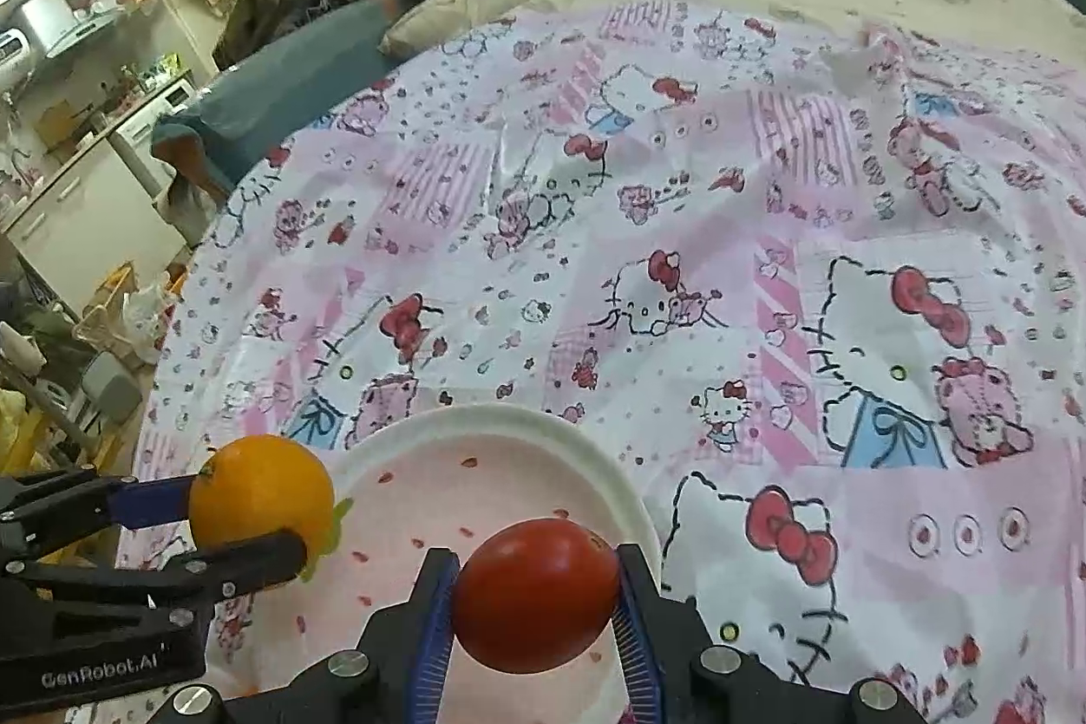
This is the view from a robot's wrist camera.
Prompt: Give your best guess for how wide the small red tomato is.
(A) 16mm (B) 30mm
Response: B

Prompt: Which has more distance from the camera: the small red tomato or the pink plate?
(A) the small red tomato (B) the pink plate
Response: B

